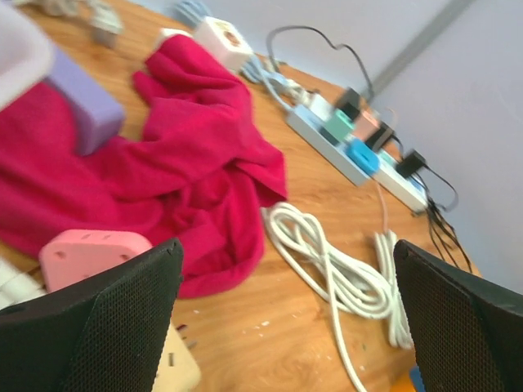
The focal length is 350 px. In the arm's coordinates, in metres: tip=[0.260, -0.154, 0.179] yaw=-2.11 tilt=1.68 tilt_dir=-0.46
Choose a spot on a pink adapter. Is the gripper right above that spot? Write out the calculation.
Pink adapter: pixel (91, 253)
Going straight down, the gripper lands at: (176, 343)
Gap right in the image ≈ -0.067 m
Gap up in the image ≈ 0.037 m
Image right, in the arm's axes = (cos(yaw), sin(yaw)) = (cos(-2.11), sin(-2.11)) = (-0.513, -0.858)
Image up, in the arm's axes = (-sin(yaw), cos(yaw)) = (0.858, -0.513)
Move = gap right × image right + gap up × image up = -0.067 × (-0.513, -0.858) + 0.037 × (0.858, -0.513) = (0.066, 0.039) m
Goal = tip + move = (0.260, -0.154) + (0.066, 0.039) = (0.326, -0.115) m
Length of the move = √(0.066² + 0.039²) = 0.077 m
Lined up (within 0.02 m)? 0.077 ≥ 0.02, so no
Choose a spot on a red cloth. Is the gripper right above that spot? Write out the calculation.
Red cloth: pixel (197, 155)
Going straight down, the gripper lands at: (176, 343)
Gap right in the image ≈ -0.029 m (as if seen from straight overhead; perspective puts the point's pixel right of the landing spot)
Gap up in the image ≈ 0.152 m
Image right, in the arm's axes = (cos(yaw), sin(yaw)) = (cos(-2.11), sin(-2.11)) = (-0.513, -0.858)
Image up, in the arm's axes = (-sin(yaw), cos(yaw)) = (0.858, -0.513)
Move = gap right × image right + gap up × image up = -0.029 × (-0.513, -0.858) + 0.152 × (0.858, -0.513) = (0.145, -0.053) m
Goal = tip + move = (0.260, -0.154) + (0.145, -0.053) = (0.405, -0.207) m
Length of the move = √(0.145² + (-0.053)²) = 0.154 m
Lined up (within 0.02 m)? 0.154 ≥ 0.02, so no
